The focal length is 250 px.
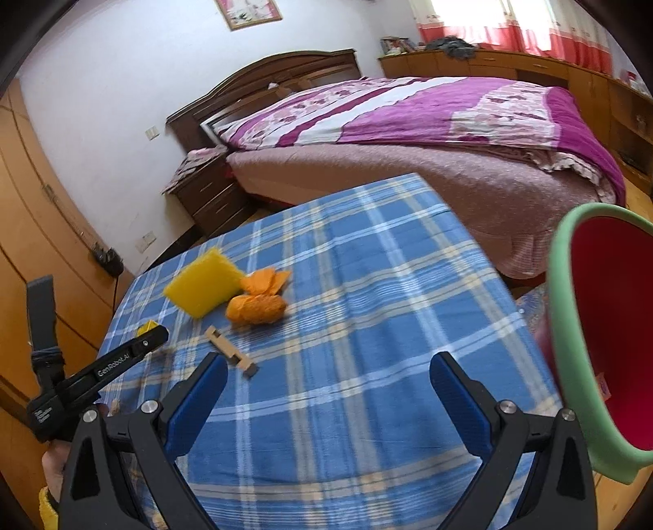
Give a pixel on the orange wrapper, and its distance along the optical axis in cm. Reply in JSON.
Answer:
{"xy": [256, 304], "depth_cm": 20.1}

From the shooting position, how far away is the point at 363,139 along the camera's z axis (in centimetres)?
71.9

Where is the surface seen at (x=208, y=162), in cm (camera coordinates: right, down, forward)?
(-79.1, -80.8, 138.9)

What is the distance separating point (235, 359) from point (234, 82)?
217.4 centimetres

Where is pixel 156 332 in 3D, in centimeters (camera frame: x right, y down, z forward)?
(-17.1, 4.9, 20.6)

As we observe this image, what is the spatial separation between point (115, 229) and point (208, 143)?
0.963 m

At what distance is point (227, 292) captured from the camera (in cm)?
25.4

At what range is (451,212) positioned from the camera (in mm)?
237

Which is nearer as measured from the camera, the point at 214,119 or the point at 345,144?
the point at 345,144

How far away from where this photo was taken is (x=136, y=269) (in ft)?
5.078

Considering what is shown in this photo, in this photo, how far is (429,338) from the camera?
15.9cm

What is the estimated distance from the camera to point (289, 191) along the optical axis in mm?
1163

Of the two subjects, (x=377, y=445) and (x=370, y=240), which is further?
(x=370, y=240)

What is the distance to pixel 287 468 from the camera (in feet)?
0.422

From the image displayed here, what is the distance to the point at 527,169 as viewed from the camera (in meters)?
0.378

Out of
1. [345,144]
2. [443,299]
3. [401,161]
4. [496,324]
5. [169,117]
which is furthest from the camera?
[169,117]

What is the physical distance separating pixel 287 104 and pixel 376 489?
2.120m

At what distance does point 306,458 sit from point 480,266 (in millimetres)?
195
